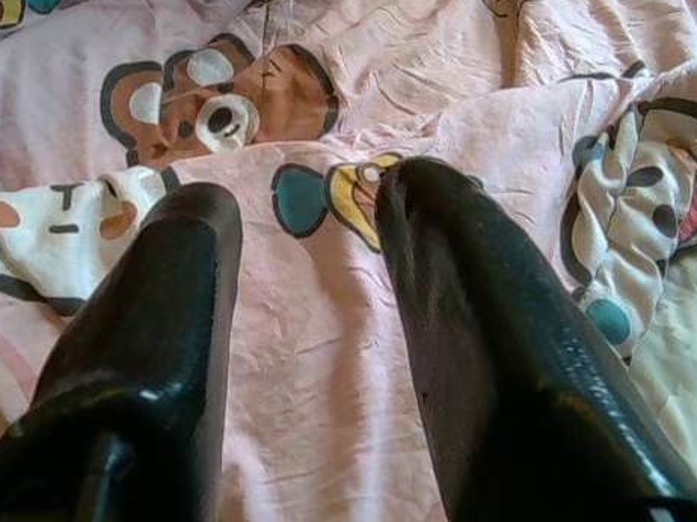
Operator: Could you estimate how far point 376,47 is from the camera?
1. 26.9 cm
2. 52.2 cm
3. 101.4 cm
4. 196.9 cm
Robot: 2. 52.2 cm
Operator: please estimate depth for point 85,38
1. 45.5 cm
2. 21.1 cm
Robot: 1. 45.5 cm
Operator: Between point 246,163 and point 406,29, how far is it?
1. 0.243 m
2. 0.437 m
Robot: 1. 0.243 m
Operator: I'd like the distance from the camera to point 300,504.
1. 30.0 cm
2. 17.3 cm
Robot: 1. 30.0 cm
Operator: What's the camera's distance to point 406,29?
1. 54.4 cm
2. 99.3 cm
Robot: 1. 54.4 cm
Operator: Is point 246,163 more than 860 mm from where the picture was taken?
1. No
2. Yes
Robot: 1. No
